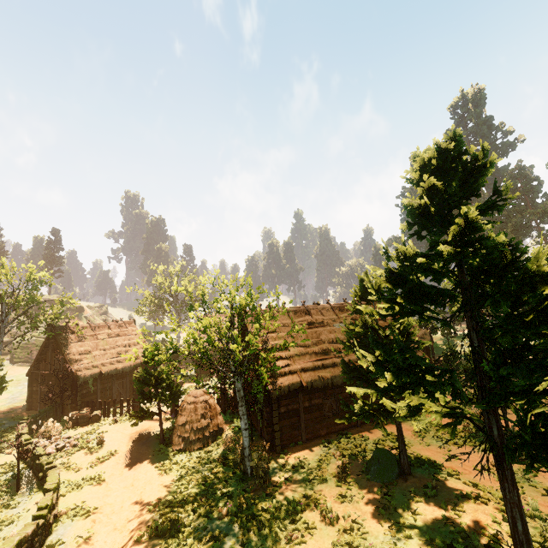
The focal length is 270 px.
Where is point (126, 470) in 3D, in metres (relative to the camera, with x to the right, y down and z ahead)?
(-8.27, 11.00, 15.34)

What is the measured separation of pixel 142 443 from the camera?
694 inches

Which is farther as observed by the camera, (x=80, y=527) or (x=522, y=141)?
(x=522, y=141)

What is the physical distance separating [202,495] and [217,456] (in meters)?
3.28

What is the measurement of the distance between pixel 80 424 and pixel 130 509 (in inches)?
489

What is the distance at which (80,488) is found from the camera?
541 inches

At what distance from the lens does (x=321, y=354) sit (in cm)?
1819

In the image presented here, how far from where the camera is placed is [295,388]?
15945 millimetres

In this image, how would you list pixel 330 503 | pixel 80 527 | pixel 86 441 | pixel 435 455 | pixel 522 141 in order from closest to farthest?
pixel 330 503
pixel 80 527
pixel 435 455
pixel 86 441
pixel 522 141

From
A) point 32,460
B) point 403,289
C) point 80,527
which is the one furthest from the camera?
point 32,460

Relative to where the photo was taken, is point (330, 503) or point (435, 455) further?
point (435, 455)

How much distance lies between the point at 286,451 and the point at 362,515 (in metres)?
5.66

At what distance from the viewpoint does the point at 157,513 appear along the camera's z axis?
1152 cm

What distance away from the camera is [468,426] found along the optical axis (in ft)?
54.7

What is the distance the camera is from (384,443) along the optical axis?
15109 millimetres

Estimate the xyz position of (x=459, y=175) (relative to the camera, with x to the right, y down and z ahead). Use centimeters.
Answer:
(488, -260, 721)

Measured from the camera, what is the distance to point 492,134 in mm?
70750

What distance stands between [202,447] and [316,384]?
26.2 feet

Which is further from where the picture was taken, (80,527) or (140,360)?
(140,360)

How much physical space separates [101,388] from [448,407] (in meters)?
28.0

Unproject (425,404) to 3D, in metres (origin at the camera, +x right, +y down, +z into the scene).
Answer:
(4.83, 4.17, 8.75)

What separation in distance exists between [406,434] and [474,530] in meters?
7.86

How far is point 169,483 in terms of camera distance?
536 inches
